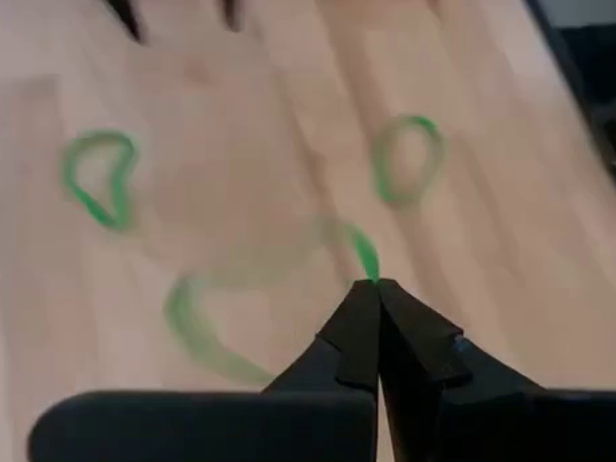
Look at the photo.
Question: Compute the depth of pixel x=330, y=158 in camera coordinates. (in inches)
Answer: roughly 11.3 in

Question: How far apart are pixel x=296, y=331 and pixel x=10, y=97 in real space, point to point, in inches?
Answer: roughly 8.8 in

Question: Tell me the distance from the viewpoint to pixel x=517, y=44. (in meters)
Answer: roughly 0.337 m

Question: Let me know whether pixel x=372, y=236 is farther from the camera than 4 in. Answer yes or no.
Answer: yes

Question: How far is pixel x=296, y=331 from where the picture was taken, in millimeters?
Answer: roughly 250 mm

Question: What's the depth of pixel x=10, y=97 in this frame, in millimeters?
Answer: roughly 272 mm

